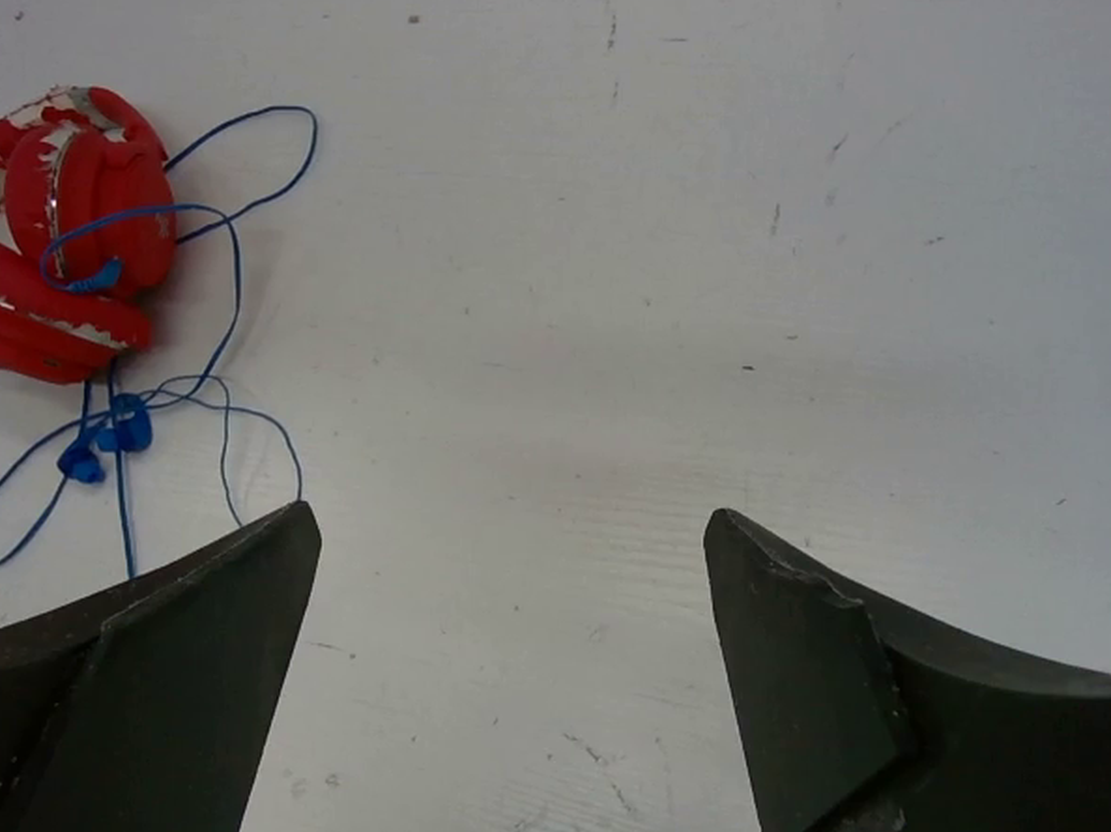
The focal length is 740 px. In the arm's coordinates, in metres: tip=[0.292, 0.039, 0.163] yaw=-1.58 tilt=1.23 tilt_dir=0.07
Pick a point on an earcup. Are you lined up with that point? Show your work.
Earcup: pixel (6, 320)
Spot straight below the gripper: (612, 607)
Error right in the image ≈ -0.246 m
Error up in the image ≈ 0.118 m
Image right, in the arm's axes = (cos(yaw), sin(yaw)) = (cos(-1.58), sin(-1.58)) = (-0.009, -1.000)
Image up, in the arm's axes = (-sin(yaw), cos(yaw)) = (1.000, -0.009)
Move = error right * image right + error up * image up = -0.246 * (-0.009, -1.000) + 0.118 * (1.000, -0.009) = (0.120, 0.245) m
New position = tip + move = (0.292, 0.039) + (0.120, 0.245) = (0.412, 0.284) m
Distance to move = sqrt(0.120^2 + 0.245^2) = 0.273 m
Lined up (within 0.02 m)? 0.273 >= 0.02, so no
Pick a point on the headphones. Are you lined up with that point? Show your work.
Headphones: pixel (47, 313)
Spot straight below the gripper: (612, 607)
Error right in the image ≈ -0.230 m
Error up in the image ≈ 0.122 m
Image right, in the arm's axes = (cos(yaw), sin(yaw)) = (cos(-1.58), sin(-1.58)) = (-0.009, -1.000)
Image up, in the arm's axes = (-sin(yaw), cos(yaw)) = (1.000, -0.009)
Move = error right * image right + error up * image up = -0.230 * (-0.009, -1.000) + 0.122 * (1.000, -0.009) = (0.124, 0.229) m
New position = tip + move = (0.292, 0.039) + (0.124, 0.229) = (0.416, 0.268) m
Distance to move = sqrt(0.124^2 + 0.229^2) = 0.260 m
Lined up (within 0.02 m)? 0.260 >= 0.02, so no
